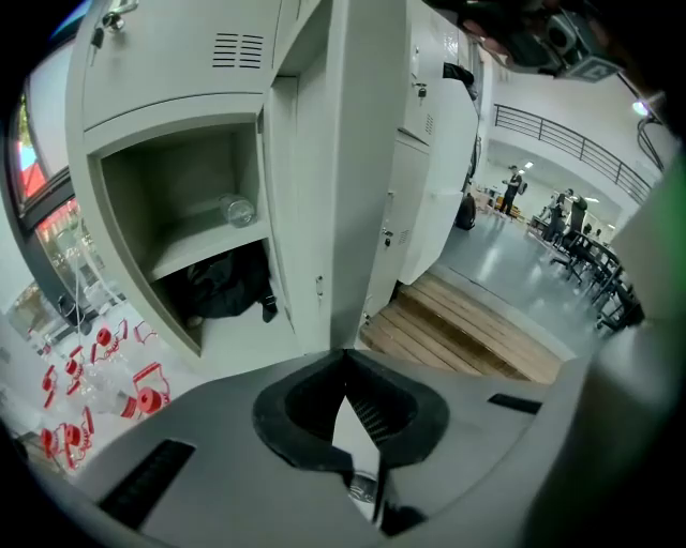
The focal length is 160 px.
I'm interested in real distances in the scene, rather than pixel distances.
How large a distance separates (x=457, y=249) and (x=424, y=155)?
122.7 cm

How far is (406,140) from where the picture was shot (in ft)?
1.283

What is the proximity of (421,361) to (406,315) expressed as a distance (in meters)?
0.290

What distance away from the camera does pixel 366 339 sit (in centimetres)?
86.5

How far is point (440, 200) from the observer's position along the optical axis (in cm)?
63.4

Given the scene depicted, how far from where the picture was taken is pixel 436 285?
1040 millimetres

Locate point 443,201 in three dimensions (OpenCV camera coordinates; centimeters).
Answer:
(47.9, -33.8, 66.6)

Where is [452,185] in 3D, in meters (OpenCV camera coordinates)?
(0.611, -0.484, 0.737)

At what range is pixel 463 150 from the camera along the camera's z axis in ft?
2.067

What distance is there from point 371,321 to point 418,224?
1.953ft

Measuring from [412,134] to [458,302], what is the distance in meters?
1.001

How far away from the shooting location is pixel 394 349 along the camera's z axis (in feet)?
2.631

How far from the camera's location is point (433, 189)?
627mm

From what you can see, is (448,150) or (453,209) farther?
(453,209)

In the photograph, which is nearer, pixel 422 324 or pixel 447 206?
pixel 447 206

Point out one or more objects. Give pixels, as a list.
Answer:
- clear cup (238, 211)
- dark bag (225, 288)

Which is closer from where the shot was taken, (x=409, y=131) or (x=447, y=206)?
(x=409, y=131)

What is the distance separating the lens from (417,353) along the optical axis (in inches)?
30.80
